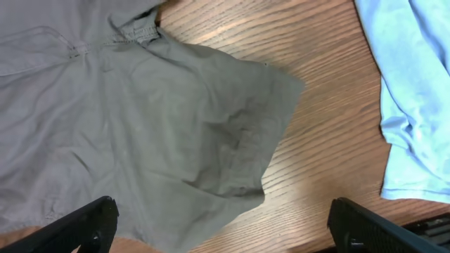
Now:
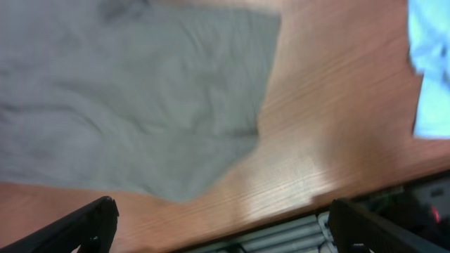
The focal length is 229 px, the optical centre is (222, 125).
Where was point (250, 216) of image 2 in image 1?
out of view
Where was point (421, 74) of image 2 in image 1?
[390, 143]
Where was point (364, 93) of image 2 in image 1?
[339, 157]
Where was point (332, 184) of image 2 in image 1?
[307, 238]
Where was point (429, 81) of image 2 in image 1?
[396, 148]
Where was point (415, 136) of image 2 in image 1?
[382, 196]
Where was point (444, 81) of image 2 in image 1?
[408, 150]
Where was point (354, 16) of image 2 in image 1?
[333, 86]
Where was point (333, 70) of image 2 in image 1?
[312, 135]
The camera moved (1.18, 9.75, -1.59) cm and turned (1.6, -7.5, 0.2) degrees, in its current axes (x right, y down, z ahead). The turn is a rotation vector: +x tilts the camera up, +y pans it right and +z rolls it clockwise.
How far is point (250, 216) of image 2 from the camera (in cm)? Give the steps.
Same point in image 1: out of view, so can't triangulate
Estimated depth ≈ 37.8 cm
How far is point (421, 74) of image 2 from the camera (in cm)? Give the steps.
Same point in image 1: (390, 143)
Lens distortion: small
With the camera's turn undone = (390, 143) rotated by (-1.6, 7.5, -0.2) degrees = (442, 151)
Disparity in y = 151 - 74 = 77 px
Pixels from centre = 151 - 125 = 26 px
Depth = (focal length · move down - pixels from centre · move ahead) / disparity = (229 · 9.75 - 26 · (-1.59)) / 77 = (2232.75 - (-41.34)) / 77 = 2274.09 / 77 = 29.5 cm
